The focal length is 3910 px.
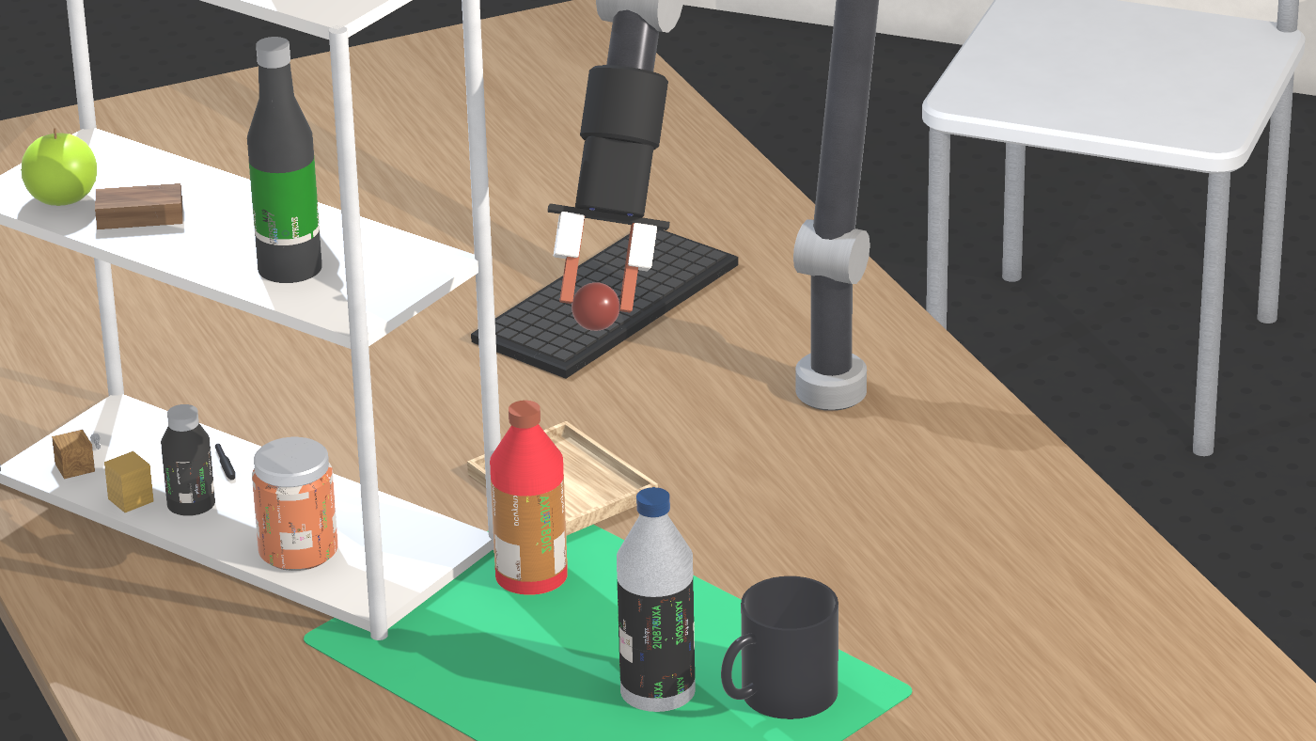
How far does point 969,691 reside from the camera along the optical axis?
3602 mm

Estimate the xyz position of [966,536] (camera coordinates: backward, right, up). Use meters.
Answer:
(-3.827, 0.302, -0.162)

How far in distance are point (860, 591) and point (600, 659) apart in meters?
0.270

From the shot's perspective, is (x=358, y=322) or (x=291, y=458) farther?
(x=291, y=458)

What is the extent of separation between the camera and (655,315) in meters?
4.198

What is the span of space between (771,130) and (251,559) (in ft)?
8.174

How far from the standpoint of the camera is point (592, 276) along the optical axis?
13.955ft

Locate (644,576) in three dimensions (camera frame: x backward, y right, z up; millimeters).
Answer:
(-3509, -12, -185)

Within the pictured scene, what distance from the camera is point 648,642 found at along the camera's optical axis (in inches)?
139.55

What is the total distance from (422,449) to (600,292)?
58.9 cm

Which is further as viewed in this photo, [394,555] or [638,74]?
[394,555]

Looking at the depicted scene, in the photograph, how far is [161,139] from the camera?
4592mm

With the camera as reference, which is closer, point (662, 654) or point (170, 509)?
point (662, 654)

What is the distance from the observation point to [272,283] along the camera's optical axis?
11.901ft

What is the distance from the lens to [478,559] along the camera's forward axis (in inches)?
149.82

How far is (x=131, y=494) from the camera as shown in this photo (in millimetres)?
3864

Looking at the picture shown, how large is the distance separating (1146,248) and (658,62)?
1294 millimetres

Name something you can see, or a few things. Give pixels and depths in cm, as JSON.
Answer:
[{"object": "keyboard", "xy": [658, 291], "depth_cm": 422.2}, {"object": "jar", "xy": [294, 504], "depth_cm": 372.8}]
